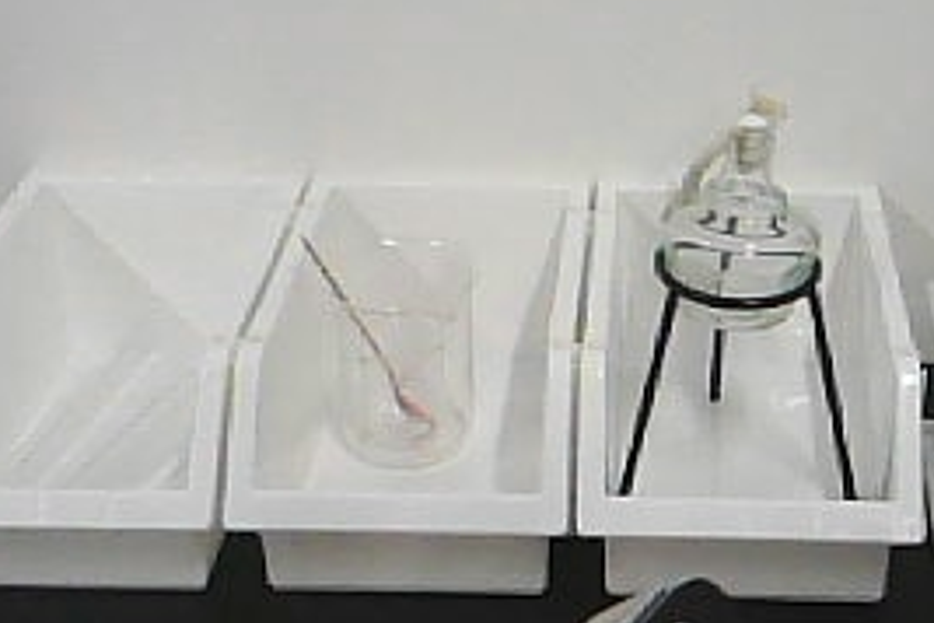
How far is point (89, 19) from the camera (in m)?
0.919
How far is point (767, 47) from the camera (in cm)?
91.5
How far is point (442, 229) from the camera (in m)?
0.952
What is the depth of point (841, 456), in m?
0.897
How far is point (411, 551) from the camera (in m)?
0.790
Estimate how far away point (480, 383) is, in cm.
95.2
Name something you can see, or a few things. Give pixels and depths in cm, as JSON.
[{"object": "black wire tripod stand", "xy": [809, 295], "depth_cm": 95.9}, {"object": "red stirring rod", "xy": [418, 411], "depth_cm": 92.2}, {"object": "small glass beaker in bin", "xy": [411, 306], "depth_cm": 96.4}]
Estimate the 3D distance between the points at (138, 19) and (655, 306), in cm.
32.2
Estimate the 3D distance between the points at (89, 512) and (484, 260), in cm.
26.8
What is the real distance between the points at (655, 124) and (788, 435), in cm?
18.2
